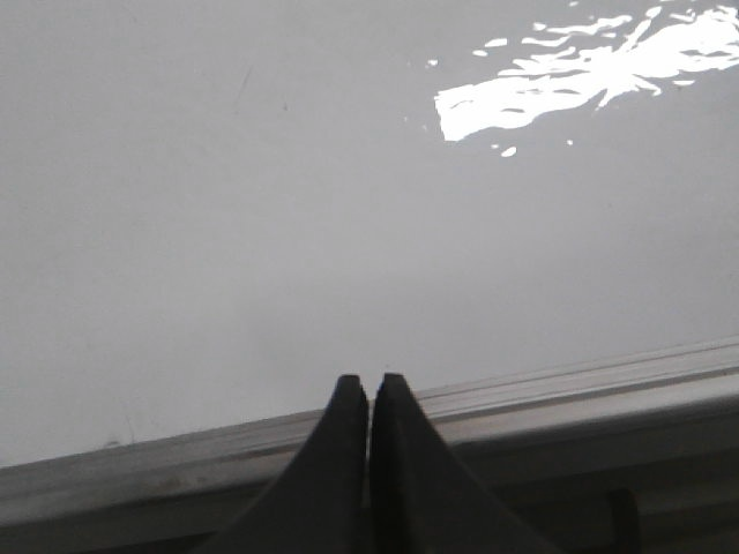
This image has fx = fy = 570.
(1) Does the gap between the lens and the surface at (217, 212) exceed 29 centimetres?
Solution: no
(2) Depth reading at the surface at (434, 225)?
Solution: about 20.1 centimetres
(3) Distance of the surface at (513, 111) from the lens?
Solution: about 20.4 centimetres
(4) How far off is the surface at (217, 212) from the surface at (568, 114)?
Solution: about 13.3 centimetres
